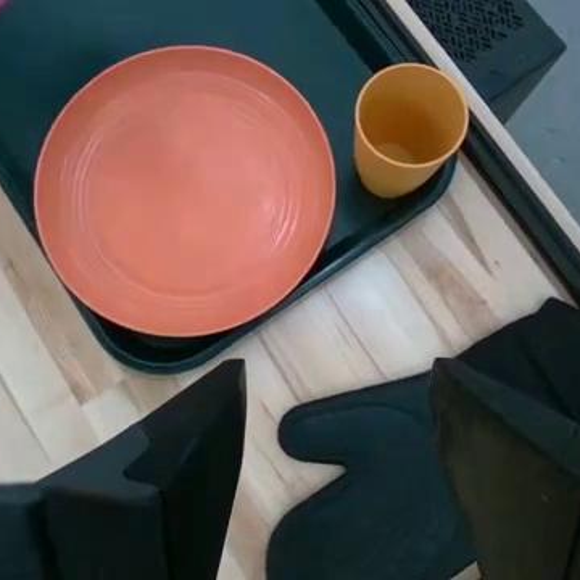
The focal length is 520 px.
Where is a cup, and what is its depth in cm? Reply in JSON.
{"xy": [410, 105], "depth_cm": 41.3}
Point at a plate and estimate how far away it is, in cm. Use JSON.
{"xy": [184, 198], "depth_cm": 46.4}
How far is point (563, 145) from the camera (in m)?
1.419
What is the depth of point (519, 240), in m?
0.466
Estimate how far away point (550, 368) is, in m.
0.425
